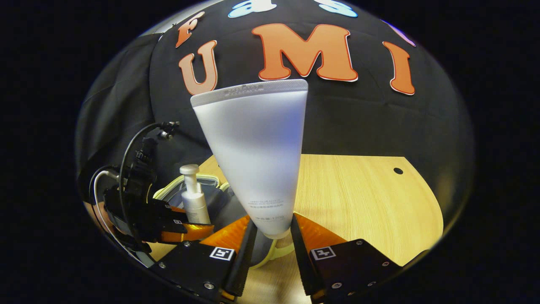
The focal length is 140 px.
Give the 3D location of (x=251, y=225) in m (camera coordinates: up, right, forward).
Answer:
(-0.080, -0.021, 0.121)

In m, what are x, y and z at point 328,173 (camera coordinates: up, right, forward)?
(-0.078, 0.223, 0.497)

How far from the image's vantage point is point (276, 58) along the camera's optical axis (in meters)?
0.355

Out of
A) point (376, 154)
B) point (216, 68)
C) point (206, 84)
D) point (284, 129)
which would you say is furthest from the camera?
point (376, 154)

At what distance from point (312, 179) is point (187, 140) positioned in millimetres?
733

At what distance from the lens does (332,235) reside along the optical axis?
0.284 ft

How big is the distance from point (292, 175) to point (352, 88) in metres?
0.492

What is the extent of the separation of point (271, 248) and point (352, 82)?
597 mm

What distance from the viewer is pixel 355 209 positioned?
0.320 meters

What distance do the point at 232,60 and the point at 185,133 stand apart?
0.535 meters

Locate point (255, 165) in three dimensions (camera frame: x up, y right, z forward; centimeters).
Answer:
(-0.5, -0.8, 7.0)

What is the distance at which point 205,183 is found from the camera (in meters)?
0.445

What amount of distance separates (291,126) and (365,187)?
489 mm

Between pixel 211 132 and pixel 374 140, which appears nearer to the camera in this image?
pixel 211 132

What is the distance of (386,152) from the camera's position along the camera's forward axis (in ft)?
1.627

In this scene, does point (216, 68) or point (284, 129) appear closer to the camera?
point (284, 129)

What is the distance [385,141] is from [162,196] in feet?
3.124

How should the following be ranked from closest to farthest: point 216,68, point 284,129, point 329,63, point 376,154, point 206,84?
point 284,129 < point 329,63 < point 216,68 < point 206,84 < point 376,154

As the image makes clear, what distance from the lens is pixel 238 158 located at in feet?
0.222

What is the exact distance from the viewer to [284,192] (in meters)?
0.087

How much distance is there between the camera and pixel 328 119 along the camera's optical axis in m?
0.482

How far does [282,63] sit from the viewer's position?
366 millimetres

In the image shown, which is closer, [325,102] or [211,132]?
[211,132]
